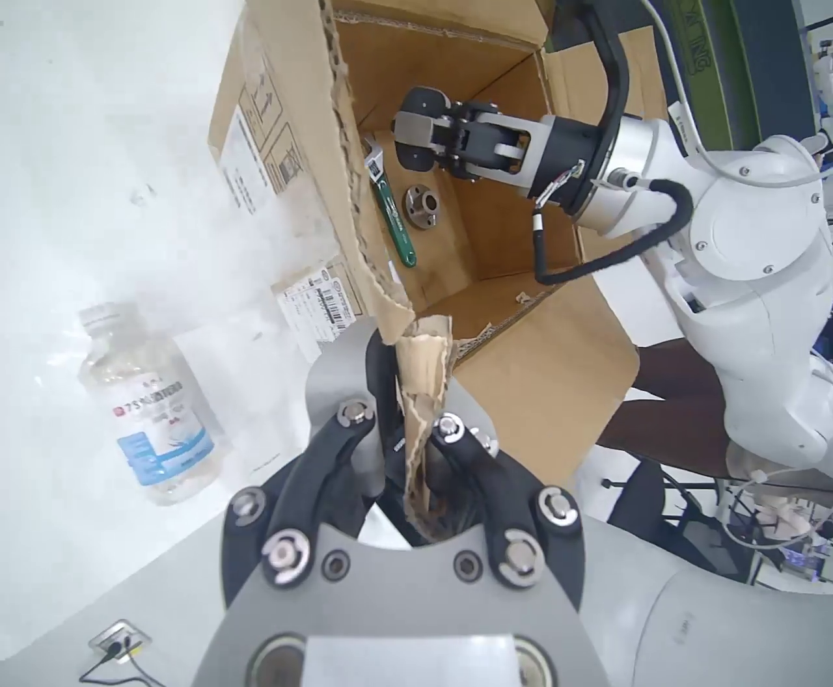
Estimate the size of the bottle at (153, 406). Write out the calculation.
Actual size ≈ 19.2 cm
Edges: (95, 306), (201, 488)
Size in pixels = √((201 − 95)² + (488 − 306)²) = 211 px
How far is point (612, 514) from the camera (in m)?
1.296
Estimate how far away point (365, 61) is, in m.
0.227
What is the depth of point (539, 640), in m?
0.049
